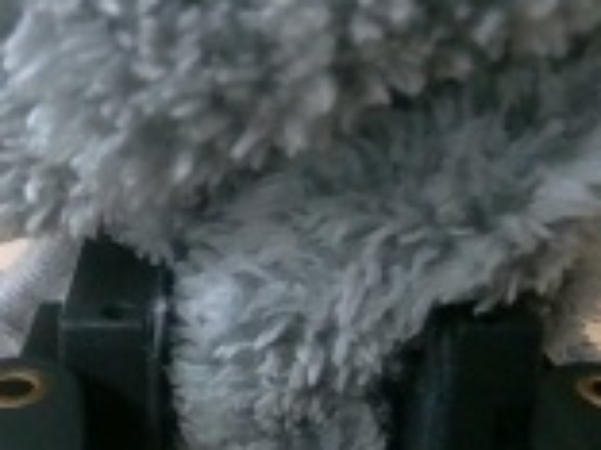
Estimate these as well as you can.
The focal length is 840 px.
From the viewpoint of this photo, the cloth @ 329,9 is 0.060 m away.
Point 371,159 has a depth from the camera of 0.073 m.
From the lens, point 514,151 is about 0.072 m away.
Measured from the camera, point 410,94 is 0.070 m away.
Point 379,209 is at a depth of 0.074 m.
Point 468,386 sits 0.077 m from the camera.
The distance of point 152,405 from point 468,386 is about 0.028 m.
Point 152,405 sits 0.075 m from the camera.
